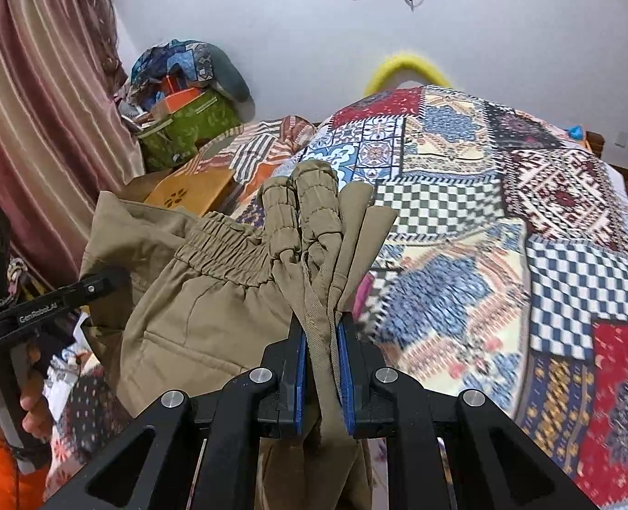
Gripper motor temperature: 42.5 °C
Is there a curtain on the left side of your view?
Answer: Yes, a striped curtain hangs on the left.
Compare the depth of the surface at (x=427, y=407) and the surface at (x=163, y=32); which is closer to the camera?
Answer: The surface at (x=427, y=407)
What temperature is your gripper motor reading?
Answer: My gripper motor is reading 42.5 °C.
Distance to the surface at (x=470, y=36) exceeds distance to the surface at (x=459, y=374) by how much? Roughly is fine. Say it as you would aloud.
Answer: Sixty-one centimetres
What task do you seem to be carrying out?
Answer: I seem to be handling a piece of clothing, perhaps to fold or tidy it.
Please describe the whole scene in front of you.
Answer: A black gripper is holding a khaki garment with a gathered waistband in front of a bed covered in a colourful patchwork-patterned spread. A striped curtain hangs on the left near a pile of fabric and other items, and a curved yellow object stands out against the pale wall behind. Part of a person's hand and another black device show at the left edge.
I want to know how far the surface at (x=325, y=195) is from the camera. Roughly is fine. Say it as you would aloud.
Answer: Fourteen centimetres
Quick one: depth of the patchwork bed at (x=510, y=233)? Roughly is fine. Say it as you would aloud.
Answer: Twenty-seven centimetres
